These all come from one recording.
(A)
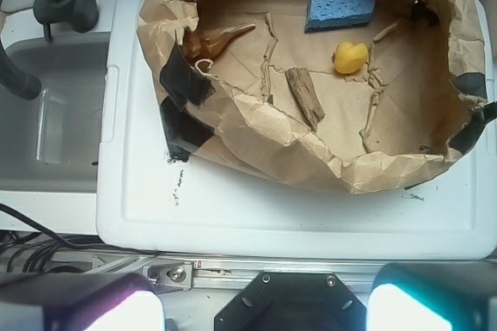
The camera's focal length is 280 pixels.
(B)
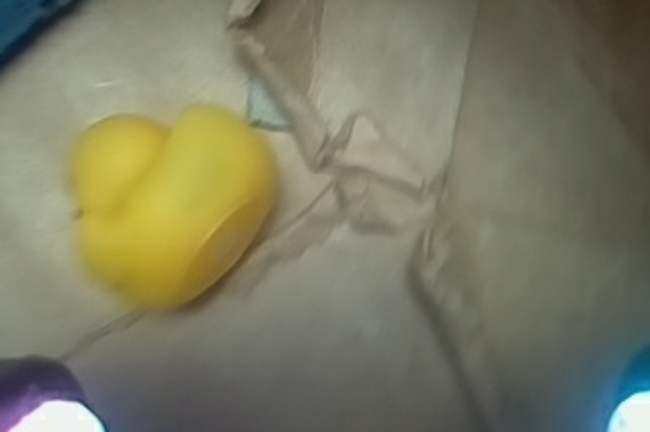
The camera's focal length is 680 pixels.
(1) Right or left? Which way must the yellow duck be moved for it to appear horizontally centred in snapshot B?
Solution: Right
